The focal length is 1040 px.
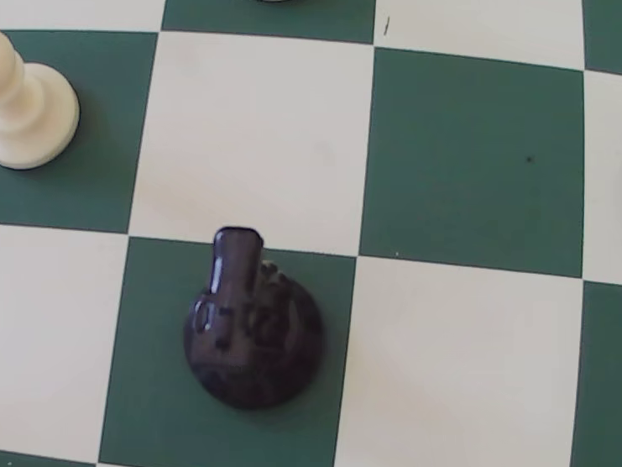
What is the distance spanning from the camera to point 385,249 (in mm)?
165

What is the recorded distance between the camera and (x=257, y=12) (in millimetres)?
177

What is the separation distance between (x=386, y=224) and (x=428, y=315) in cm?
1.6

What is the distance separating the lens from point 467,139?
16.9 cm

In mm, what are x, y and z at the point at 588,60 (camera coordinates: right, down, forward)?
(49, -31, 172)

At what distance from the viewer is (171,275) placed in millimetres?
165

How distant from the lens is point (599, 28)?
6.83 inches

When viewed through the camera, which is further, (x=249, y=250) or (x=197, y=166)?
(x=197, y=166)

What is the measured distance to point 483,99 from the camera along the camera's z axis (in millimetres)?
171

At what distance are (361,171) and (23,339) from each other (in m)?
0.061

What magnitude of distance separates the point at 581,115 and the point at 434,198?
0.100ft

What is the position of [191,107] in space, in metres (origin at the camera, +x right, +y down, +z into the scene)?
(-0.020, -0.021, 0.173)

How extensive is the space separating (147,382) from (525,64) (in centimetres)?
8.3

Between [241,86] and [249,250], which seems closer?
[249,250]

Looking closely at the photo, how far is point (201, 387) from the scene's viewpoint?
161mm

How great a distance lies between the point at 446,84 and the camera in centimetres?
17.2

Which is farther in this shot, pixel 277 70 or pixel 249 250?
pixel 277 70

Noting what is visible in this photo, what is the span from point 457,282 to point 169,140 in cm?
5.3

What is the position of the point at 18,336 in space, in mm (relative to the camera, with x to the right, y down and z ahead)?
(-47, 17, 164)

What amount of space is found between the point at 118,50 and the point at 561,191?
3.11 inches

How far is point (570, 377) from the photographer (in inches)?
6.24
